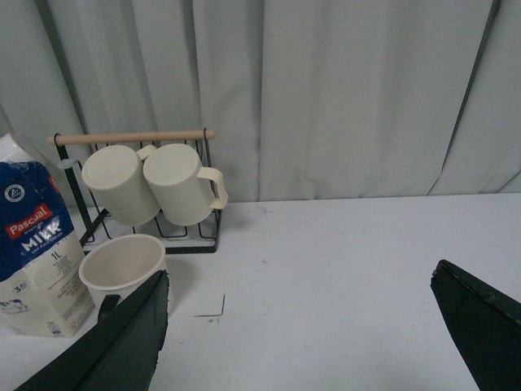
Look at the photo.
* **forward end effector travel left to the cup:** 24.7 cm
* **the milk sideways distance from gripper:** 23.9 cm to the left
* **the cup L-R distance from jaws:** 18.8 cm to the left
